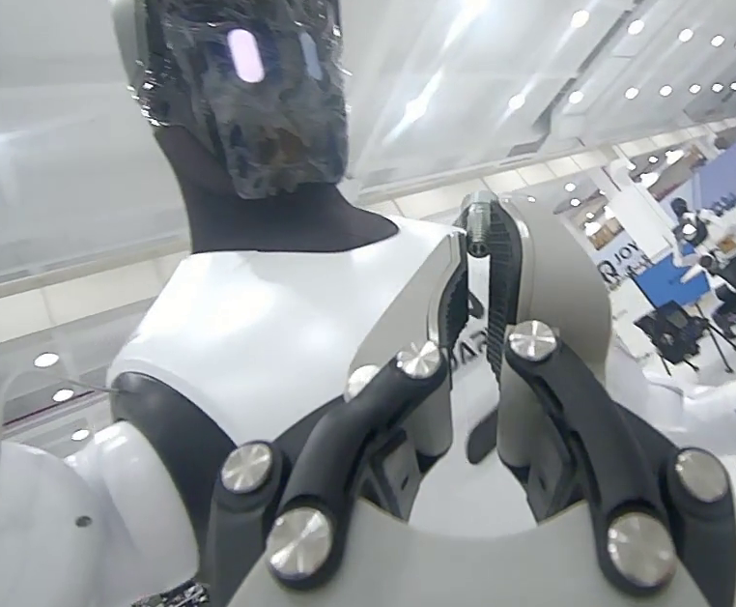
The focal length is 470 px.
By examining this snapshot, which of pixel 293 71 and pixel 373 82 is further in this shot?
pixel 373 82

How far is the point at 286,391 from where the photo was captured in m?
0.27

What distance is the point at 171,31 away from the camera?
30.7cm

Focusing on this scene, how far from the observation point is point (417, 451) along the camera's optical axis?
0.09 m

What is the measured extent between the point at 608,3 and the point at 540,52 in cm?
94.8

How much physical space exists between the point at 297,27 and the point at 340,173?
0.12 m

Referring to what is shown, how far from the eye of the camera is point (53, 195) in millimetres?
3867

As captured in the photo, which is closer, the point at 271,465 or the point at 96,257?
the point at 271,465

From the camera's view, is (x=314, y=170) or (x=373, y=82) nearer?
(x=314, y=170)

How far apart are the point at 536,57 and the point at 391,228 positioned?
552.1 cm

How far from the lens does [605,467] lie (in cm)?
6.7

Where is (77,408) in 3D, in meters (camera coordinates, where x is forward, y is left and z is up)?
(5.313, 2.861, -1.026)

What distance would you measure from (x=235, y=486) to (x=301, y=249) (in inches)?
10.76

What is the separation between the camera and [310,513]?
0.07m

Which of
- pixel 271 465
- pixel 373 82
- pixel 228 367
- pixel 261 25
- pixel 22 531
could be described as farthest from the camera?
pixel 373 82

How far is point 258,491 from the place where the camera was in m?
0.08

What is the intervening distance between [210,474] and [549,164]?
7054 millimetres

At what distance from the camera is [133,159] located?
388.7cm

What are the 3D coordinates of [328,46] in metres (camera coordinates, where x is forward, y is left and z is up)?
(0.347, 0.030, 0.200)

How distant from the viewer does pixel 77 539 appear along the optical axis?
244mm

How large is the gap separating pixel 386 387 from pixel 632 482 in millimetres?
42

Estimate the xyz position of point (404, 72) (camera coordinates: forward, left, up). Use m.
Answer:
(4.268, -0.360, 2.239)

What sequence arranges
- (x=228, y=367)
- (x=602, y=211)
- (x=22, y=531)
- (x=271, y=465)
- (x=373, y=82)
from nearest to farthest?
1. (x=271, y=465)
2. (x=22, y=531)
3. (x=228, y=367)
4. (x=373, y=82)
5. (x=602, y=211)
